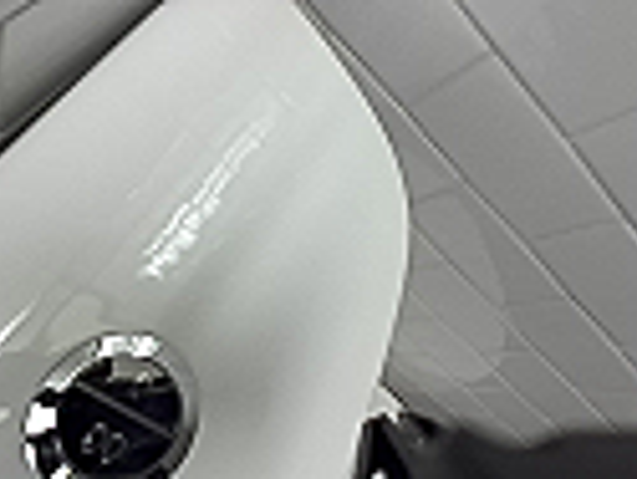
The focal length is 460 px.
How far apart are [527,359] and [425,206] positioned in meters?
0.227

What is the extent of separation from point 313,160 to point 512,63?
0.145 metres

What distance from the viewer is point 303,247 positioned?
235mm

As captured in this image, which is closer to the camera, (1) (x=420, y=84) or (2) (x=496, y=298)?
(1) (x=420, y=84)

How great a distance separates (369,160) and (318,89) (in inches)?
2.03

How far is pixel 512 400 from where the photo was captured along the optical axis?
1.867ft

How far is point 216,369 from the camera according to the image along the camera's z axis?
0.631ft

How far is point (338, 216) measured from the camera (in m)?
0.254

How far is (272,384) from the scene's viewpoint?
20.6 centimetres

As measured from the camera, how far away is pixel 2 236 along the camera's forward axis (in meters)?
0.160

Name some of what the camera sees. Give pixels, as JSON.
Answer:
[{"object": "flush button", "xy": [109, 410]}]

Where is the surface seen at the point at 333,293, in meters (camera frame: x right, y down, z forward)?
(0.008, 0.028, 0.238)

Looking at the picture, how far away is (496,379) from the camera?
0.554 m

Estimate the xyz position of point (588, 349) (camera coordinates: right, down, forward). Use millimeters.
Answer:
(259, 106, 443)

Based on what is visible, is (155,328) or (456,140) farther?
(456,140)

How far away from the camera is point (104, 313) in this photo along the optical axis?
17.2cm

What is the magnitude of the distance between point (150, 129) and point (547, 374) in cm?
48.2

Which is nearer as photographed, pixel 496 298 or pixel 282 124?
pixel 282 124
